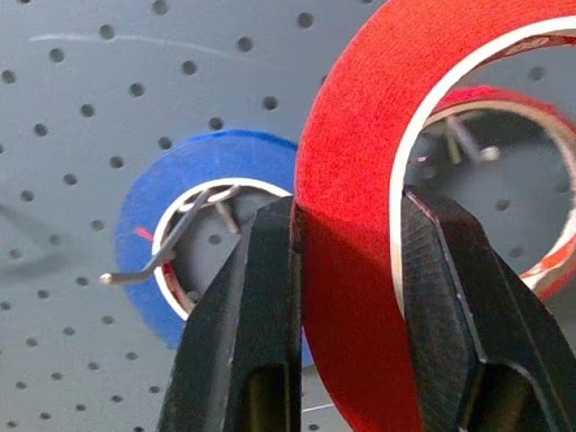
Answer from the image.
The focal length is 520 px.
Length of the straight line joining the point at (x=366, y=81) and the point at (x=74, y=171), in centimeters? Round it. 17 centimeters.
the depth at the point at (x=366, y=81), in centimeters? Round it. 9 centimeters.
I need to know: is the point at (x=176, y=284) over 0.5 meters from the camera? No.
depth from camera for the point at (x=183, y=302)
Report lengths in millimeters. 233 millimeters.
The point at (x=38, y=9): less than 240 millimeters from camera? Yes.
